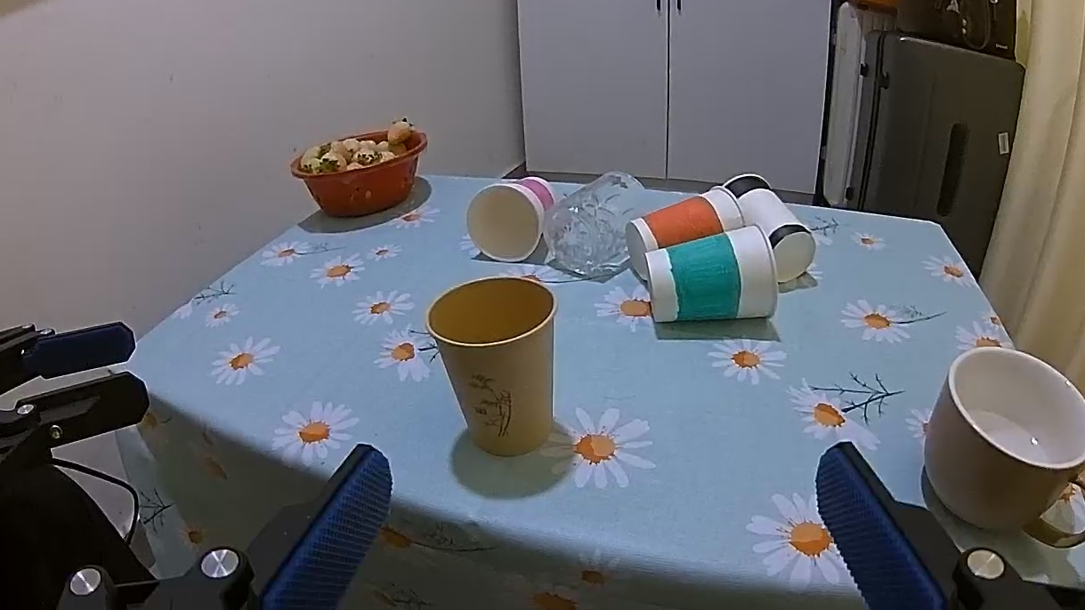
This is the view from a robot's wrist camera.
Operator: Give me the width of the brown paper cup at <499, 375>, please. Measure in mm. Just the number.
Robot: 57
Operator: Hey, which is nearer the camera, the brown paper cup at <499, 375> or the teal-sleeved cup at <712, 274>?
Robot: brown paper cup
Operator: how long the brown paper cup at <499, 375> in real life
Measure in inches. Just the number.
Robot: 4.0
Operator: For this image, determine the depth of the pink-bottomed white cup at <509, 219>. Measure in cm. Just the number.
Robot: 50.1
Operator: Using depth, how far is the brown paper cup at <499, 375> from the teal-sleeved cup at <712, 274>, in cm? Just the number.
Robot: 18.5
